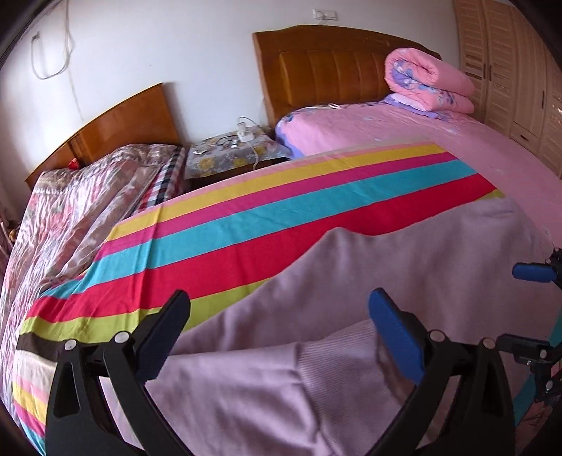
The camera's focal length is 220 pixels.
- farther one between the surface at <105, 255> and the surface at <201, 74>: The surface at <201, 74>.
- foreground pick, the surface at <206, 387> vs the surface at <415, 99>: The surface at <206, 387>.
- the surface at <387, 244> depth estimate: 23 cm.
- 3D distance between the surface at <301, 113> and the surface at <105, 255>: 110 cm.
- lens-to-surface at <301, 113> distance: 105 cm.
